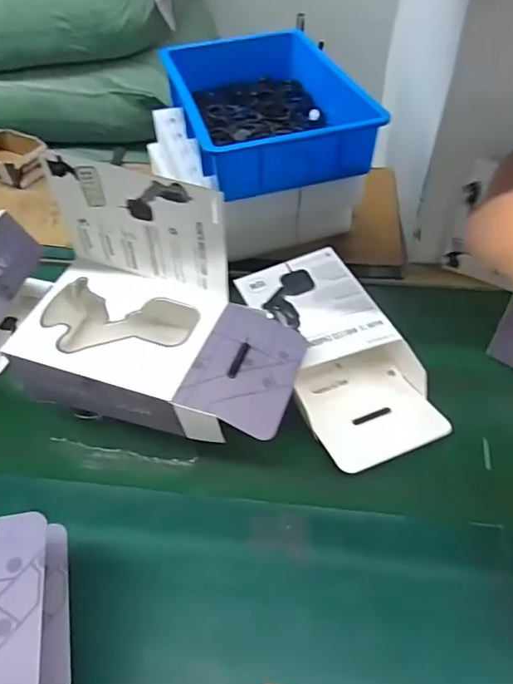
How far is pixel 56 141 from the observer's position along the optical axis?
1.80m

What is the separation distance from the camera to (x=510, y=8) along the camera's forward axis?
0.94 meters

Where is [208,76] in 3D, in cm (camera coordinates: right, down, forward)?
(-9.4, -52.5, 101.6)

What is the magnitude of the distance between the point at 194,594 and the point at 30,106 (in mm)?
1766

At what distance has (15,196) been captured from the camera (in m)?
1.10

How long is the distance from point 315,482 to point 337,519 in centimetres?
5.1

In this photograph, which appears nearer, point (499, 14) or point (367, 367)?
point (367, 367)

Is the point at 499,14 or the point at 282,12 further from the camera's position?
the point at 282,12

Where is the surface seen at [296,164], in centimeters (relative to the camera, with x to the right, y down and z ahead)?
(5.9, -25.7, 74.8)

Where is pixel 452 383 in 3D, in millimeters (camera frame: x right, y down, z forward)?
(289, 61, 759)

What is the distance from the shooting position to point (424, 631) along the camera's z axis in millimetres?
504

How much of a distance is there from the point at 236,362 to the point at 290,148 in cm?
36.3

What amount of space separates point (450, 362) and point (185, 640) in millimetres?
516

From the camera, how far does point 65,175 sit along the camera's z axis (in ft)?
1.70

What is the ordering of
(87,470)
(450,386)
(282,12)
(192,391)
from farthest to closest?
(282,12), (450,386), (87,470), (192,391)

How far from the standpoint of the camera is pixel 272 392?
1.701 feet

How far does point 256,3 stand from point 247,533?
8.532 ft

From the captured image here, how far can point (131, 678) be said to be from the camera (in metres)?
0.51

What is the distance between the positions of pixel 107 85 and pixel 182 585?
5.481ft

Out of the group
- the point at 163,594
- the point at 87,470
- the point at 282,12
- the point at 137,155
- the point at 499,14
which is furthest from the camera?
the point at 282,12

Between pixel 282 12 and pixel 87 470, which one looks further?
pixel 282 12

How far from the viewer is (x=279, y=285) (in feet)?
2.32

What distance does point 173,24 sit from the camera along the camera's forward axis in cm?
163.8
